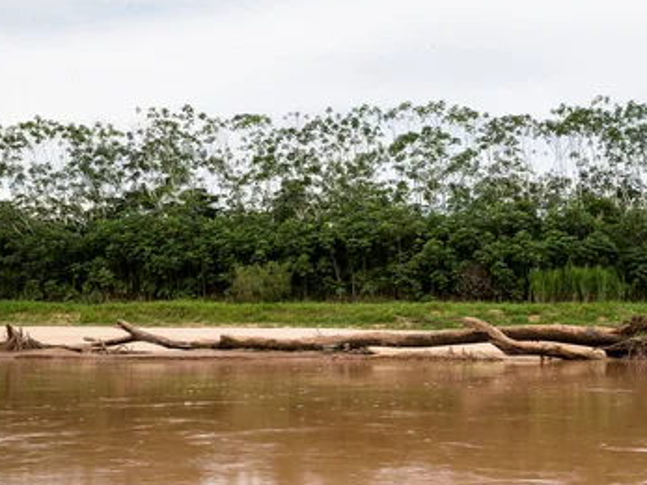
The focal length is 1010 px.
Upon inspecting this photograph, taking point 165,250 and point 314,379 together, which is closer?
point 314,379

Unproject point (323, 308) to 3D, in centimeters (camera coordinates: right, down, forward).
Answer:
(1, 236, 3606)

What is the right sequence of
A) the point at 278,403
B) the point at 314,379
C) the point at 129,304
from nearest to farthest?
1. the point at 278,403
2. the point at 314,379
3. the point at 129,304

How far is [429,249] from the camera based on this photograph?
41.3 metres

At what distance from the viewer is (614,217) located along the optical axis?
149 ft

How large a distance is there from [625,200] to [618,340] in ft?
96.6

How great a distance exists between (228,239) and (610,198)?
1882 cm

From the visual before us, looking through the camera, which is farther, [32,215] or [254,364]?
[32,215]

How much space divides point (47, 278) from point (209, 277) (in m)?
8.27

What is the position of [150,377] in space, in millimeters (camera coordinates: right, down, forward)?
(-3290, 2575, 19436)

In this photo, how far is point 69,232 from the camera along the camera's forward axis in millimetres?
49671

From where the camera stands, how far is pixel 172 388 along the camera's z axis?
17.2 m

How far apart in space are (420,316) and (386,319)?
1.15m

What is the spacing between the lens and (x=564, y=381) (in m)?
18.0

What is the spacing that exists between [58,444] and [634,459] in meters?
5.93

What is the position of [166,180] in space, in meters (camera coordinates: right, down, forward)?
(-8.03, -3.21, 52.49)

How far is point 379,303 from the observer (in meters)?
39.5

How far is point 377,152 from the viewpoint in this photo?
5154 centimetres

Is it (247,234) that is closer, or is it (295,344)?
(295,344)

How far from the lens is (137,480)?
877cm

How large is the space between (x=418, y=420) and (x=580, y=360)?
435 inches

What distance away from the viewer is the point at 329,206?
49366 mm

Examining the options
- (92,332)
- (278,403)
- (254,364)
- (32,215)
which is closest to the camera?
(278,403)
